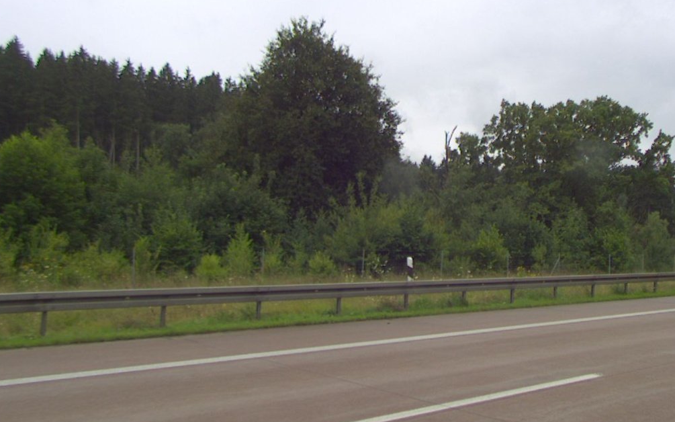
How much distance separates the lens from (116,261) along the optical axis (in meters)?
29.7

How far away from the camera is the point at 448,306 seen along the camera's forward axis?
628 inches

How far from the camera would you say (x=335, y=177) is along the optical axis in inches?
1943

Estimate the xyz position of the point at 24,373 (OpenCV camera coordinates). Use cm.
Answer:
(-365, 184, 804)

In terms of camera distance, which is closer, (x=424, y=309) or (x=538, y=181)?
(x=424, y=309)

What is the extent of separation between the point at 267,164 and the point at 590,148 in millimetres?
29384

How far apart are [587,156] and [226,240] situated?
101 feet

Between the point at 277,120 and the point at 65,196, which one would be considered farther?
the point at 277,120

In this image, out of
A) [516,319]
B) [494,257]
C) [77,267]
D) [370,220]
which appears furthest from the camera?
[494,257]

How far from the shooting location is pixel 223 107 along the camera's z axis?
50.5m

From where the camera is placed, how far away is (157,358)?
9062mm

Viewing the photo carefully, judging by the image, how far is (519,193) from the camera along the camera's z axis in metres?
52.3

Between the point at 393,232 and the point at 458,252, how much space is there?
569cm

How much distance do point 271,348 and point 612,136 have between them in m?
58.7

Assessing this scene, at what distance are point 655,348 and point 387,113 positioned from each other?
40415 mm

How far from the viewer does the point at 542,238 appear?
4274 centimetres

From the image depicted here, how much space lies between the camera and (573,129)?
52.6 m

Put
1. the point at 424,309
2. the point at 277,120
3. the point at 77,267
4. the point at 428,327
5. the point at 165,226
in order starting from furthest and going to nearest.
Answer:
the point at 277,120 > the point at 165,226 > the point at 77,267 > the point at 424,309 > the point at 428,327

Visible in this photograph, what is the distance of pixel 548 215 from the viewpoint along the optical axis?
5131 cm

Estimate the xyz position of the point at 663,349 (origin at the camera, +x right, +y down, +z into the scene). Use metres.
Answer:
(4.91, 2.00, 9.62)

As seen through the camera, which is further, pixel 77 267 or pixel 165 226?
pixel 165 226

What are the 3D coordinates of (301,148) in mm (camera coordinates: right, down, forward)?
(-2211, -3804, 43104)

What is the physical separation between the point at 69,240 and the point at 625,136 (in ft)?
160
